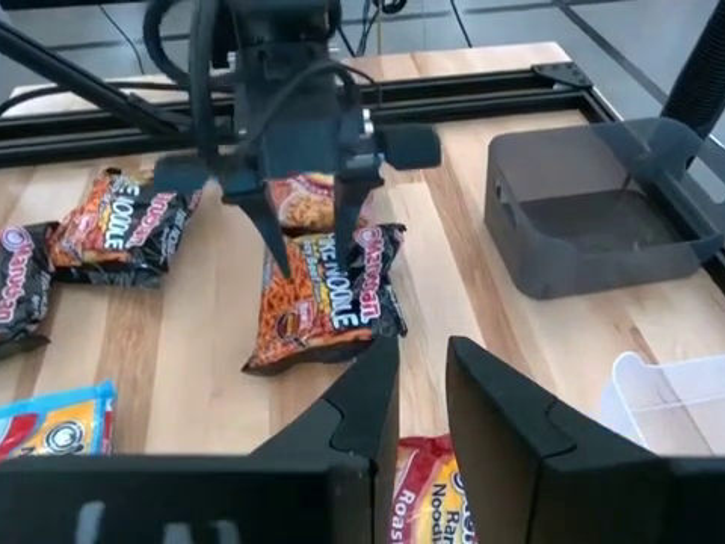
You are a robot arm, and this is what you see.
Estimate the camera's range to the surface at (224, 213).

0.501 m

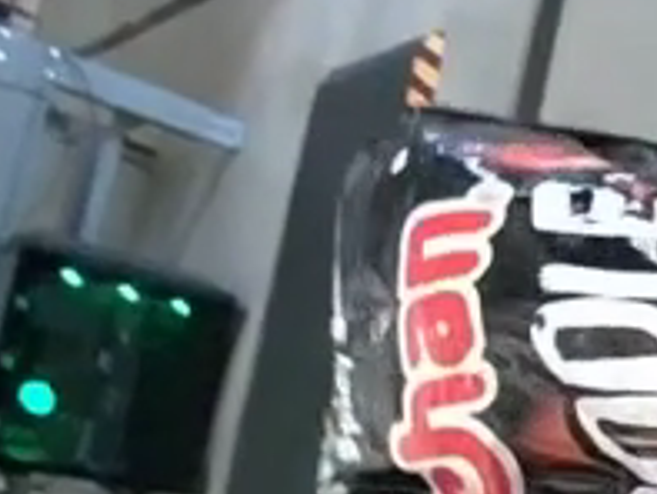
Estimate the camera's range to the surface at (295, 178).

2.633 m

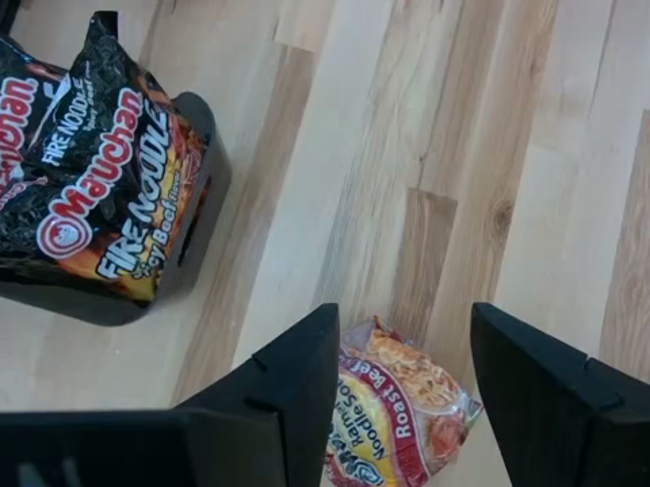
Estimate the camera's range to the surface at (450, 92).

0.342 m

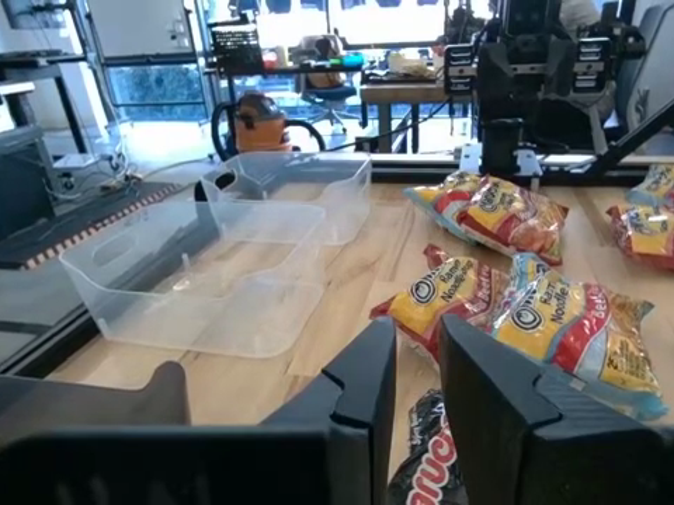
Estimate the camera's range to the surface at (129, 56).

4.127 m

